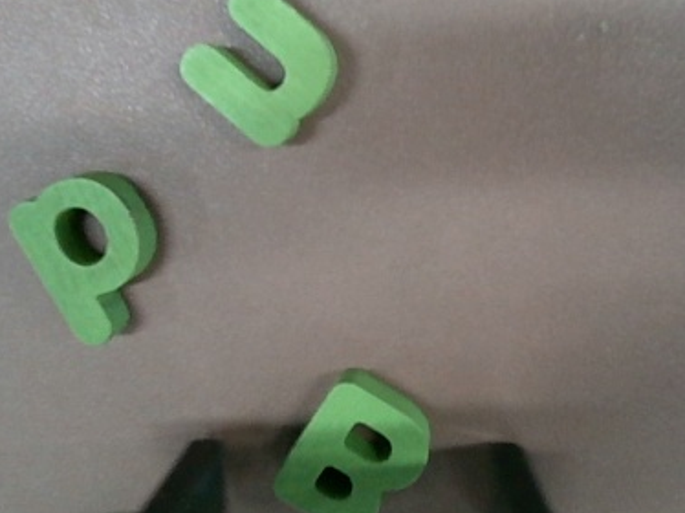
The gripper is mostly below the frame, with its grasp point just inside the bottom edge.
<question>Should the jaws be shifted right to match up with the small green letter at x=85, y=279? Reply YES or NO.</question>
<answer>NO.</answer>
